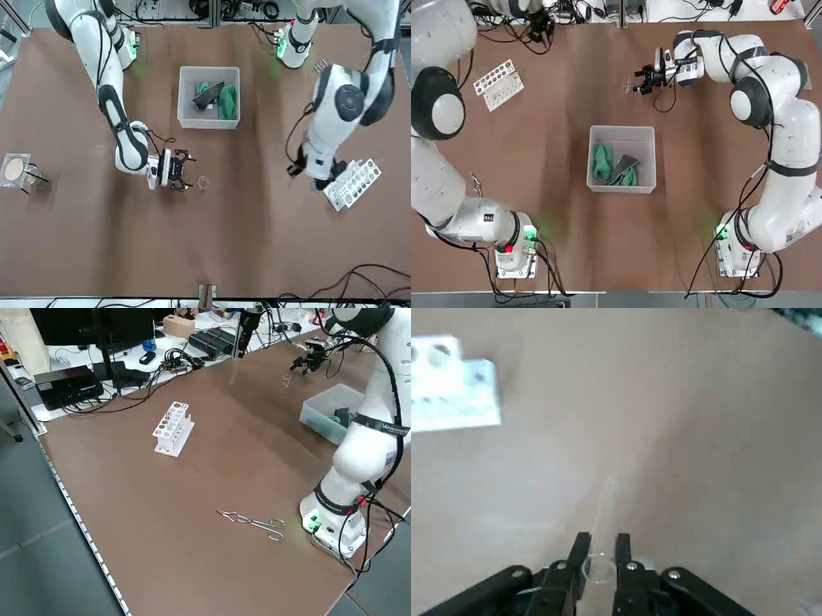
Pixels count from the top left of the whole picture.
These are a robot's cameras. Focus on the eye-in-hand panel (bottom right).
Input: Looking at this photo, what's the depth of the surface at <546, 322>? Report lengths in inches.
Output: about 15.3 inches
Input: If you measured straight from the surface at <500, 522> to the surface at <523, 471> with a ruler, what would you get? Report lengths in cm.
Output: about 9.6 centimetres
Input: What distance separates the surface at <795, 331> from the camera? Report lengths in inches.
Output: about 15.1 inches
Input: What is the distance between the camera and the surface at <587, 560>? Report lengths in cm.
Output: about 12.7 centimetres
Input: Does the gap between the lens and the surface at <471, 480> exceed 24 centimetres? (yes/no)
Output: yes
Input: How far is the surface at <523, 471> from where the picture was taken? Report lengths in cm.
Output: about 41.0 centimetres
